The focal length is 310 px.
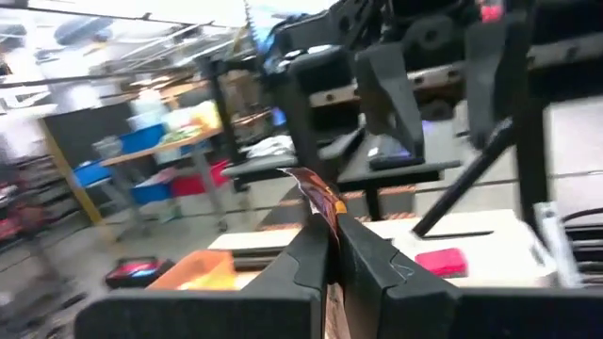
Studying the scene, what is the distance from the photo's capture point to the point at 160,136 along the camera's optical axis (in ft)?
10.60

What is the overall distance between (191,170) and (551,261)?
143.26 inches

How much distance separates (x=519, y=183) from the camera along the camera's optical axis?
472 millimetres

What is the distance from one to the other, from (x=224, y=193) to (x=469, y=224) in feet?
12.75

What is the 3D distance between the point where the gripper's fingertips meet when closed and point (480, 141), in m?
0.08

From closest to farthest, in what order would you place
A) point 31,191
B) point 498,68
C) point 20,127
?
point 498,68
point 31,191
point 20,127

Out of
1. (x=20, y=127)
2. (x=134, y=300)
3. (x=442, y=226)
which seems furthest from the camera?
(x=20, y=127)

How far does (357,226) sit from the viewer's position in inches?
3.62

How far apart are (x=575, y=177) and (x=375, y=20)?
114.75 inches

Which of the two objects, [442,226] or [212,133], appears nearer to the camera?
[442,226]

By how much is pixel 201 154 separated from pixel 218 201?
55.2 centimetres

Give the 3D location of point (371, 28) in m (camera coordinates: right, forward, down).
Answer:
(0.060, 0.269, -0.127)

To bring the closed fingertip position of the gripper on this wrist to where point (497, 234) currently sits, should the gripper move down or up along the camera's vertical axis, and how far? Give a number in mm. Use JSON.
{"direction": "down", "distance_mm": 85}

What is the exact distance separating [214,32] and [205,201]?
2.64 m

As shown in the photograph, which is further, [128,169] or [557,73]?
[128,169]

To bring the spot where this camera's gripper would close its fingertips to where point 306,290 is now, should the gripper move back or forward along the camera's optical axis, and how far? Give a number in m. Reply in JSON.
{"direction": "back", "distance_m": 0.053}

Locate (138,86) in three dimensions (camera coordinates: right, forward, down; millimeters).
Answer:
(-2580, 4729, -1348)

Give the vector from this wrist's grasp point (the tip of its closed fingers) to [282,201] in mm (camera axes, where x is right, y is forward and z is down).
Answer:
(-278, 3593, 326)

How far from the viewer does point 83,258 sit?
3.72m

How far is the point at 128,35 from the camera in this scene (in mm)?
4686

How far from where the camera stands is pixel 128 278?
1976 millimetres

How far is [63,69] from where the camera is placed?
14.351 feet

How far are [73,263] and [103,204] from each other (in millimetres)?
995

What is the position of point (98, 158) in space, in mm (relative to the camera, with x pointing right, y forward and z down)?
(-2518, 3702, -170)

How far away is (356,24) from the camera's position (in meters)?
0.27

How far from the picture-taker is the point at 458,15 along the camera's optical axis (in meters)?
0.19
